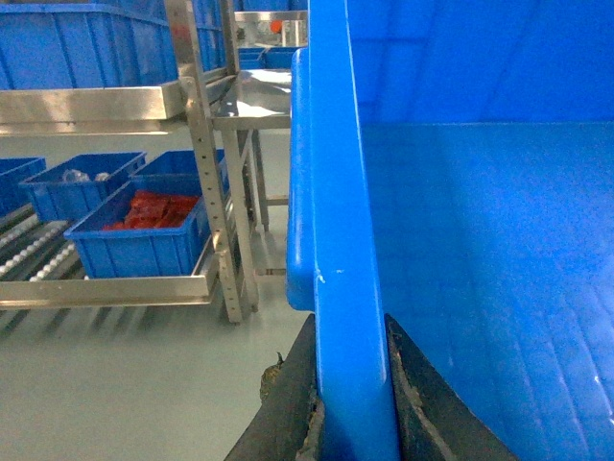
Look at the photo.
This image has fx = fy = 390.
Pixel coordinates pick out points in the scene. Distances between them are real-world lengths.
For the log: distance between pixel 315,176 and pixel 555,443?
I get 0.210m.
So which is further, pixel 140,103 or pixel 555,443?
Pixel 140,103 is further.
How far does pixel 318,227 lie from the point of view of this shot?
0.096m from the camera.
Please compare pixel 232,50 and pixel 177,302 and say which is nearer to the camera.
Pixel 177,302, by the look of it.
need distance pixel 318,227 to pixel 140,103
It comes to 0.910m.
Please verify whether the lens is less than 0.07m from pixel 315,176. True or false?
False.
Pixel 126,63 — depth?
Roughly 0.873m.
